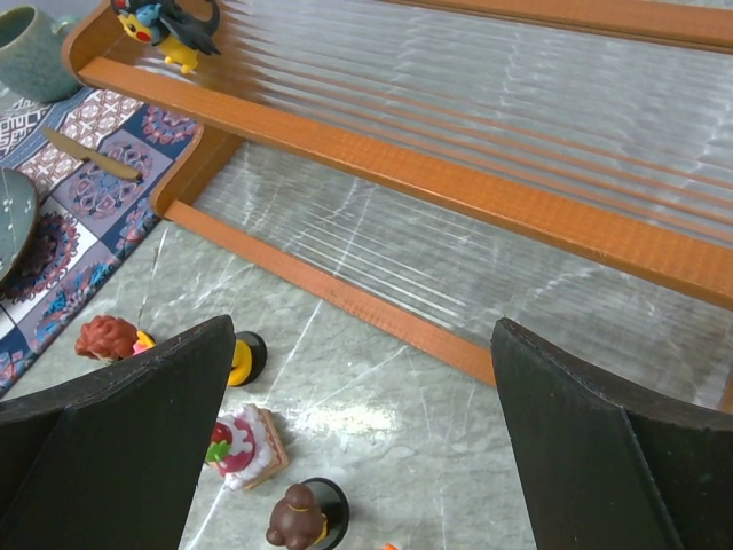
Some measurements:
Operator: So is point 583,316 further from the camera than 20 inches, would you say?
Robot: no
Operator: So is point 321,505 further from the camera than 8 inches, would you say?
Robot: yes
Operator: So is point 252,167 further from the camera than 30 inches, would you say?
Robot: no
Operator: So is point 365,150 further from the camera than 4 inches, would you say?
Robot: yes
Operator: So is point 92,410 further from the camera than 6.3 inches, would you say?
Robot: no
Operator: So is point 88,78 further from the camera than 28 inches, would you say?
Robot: no
